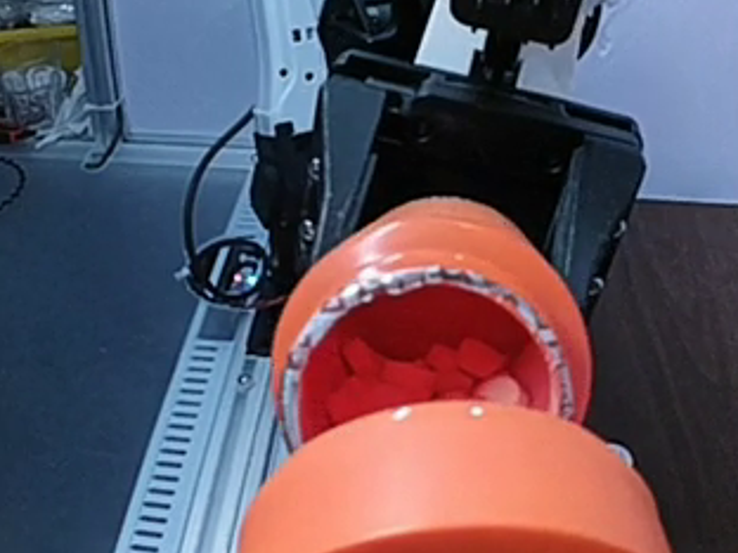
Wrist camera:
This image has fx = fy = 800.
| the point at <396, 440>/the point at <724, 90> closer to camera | The point at <396, 440> |
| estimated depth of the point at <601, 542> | 6.9 cm |
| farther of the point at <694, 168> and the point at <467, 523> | The point at <694, 168> |
